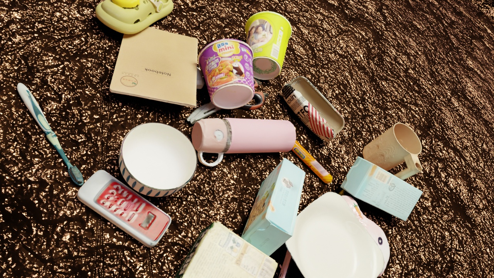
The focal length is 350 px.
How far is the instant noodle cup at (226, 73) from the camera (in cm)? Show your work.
Endpoints: (226, 38), (226, 109)
True size ~ 13.6 cm
Size in pixels = 109 - 38 = 71 px
Distance from the camera = focal length * true size / size in pixels = 350 * 13.6 / 71 = 67.0 cm
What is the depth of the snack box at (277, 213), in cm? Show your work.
Endpoints: (293, 163), (260, 250)
True size ~ 15.5 cm
Size in pixels = sqrt((293 - 260)**2 + (250 - 163)**2) = 93 px
Distance from the camera = focal length * true size / size in pixels = 350 * 15.5 / 93 = 58.3 cm
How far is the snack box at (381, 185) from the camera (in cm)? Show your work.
Endpoints: (348, 172), (414, 207)
True size ~ 15.5 cm
Size in pixels = sqrt((414 - 348)**2 + (207 - 172)**2) = 75 px
Distance from the camera = focal length * true size / size in pixels = 350 * 15.5 / 75 = 72.3 cm
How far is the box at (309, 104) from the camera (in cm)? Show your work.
Endpoints: (285, 84), (334, 137)
True size ~ 16.6 cm
Size in pixels = sqrt((334 - 285)**2 + (137 - 84)**2) = 72 px
Distance from the camera = focal length * true size / size in pixels = 350 * 16.6 / 72 = 80.7 cm
